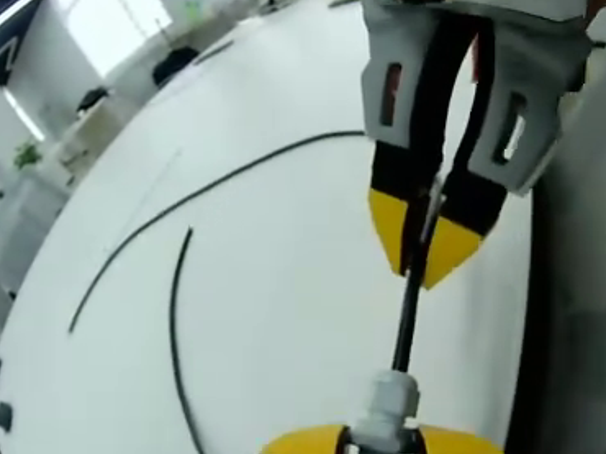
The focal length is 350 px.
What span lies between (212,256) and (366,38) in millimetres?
517

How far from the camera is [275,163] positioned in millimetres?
427

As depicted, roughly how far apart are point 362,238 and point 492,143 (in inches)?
7.42

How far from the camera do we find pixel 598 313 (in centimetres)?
14.4

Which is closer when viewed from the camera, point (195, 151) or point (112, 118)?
point (195, 151)

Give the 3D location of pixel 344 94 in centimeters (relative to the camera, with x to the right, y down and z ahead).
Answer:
(5.2, -19.2, 47.4)

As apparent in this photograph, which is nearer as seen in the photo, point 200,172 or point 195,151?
point 200,172

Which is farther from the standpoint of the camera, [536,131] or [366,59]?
[366,59]

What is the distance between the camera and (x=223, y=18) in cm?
228.0

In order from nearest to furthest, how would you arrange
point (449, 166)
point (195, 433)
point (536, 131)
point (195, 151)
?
point (536, 131)
point (195, 433)
point (449, 166)
point (195, 151)

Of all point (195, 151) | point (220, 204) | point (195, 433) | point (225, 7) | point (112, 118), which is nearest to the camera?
point (195, 433)

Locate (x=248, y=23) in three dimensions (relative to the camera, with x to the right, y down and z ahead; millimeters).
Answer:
(-295, -922, 1383)

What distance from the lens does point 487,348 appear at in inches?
7.27

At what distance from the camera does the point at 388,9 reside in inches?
4.31

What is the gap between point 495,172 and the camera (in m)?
0.107

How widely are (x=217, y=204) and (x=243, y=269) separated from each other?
13.2 cm

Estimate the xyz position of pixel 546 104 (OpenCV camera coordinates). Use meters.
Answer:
(0.073, -0.042, 0.085)

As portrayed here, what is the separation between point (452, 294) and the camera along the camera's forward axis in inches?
8.64

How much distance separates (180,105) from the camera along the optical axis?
856 mm

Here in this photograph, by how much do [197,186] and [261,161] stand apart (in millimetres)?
112

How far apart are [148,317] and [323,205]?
235 mm

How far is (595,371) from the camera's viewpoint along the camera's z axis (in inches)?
5.14

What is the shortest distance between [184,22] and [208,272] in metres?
2.896
